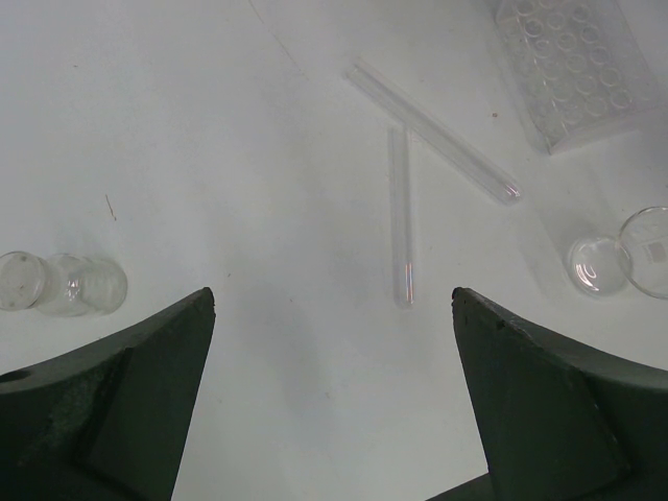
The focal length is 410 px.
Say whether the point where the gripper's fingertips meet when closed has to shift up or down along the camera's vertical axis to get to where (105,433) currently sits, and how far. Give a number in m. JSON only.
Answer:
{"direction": "down", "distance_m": 0.019}

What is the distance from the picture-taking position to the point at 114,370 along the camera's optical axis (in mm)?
85

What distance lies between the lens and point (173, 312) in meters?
0.12

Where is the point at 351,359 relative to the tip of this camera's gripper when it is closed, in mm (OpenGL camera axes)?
(12, -64, -166)

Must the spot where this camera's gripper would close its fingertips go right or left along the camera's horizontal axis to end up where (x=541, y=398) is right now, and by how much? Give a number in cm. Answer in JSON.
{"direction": "right", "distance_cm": 4.4}

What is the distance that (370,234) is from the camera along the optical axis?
32.9cm

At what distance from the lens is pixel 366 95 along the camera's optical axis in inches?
13.73

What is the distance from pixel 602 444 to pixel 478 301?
0.215 ft

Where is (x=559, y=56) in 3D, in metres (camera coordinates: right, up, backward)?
(0.187, 0.166, -0.340)

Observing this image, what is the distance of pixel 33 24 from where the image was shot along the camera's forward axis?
38.5cm

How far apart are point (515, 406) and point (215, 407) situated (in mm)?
273

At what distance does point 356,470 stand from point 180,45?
392 millimetres

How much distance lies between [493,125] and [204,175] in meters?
0.25

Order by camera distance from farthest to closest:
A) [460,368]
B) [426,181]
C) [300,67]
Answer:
1. [300,67]
2. [426,181]
3. [460,368]

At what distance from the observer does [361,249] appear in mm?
328

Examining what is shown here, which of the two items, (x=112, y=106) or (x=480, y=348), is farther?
(x=112, y=106)

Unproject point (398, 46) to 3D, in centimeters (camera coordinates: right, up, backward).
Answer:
(5.3, 18.1, -35.4)

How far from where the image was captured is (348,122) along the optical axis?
1.135 feet

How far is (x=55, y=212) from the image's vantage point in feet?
1.16

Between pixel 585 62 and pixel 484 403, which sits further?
pixel 585 62

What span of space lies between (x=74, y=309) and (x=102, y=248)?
0.199 ft

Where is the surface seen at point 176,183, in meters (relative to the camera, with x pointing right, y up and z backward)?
(-0.138, 0.061, -0.349)

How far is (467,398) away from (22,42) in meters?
0.51

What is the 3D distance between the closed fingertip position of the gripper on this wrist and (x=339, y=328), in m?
0.17

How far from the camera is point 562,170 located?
0.33 m

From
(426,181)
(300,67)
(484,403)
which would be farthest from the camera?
(300,67)

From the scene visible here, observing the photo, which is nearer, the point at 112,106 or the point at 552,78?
the point at 552,78
